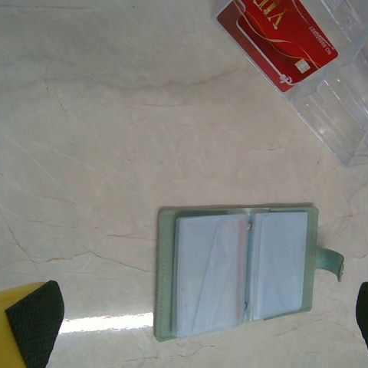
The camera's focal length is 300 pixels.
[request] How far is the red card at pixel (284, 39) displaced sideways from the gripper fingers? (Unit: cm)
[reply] Right: 6.0 cm.
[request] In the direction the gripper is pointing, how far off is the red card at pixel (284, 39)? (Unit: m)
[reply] 0.191 m.
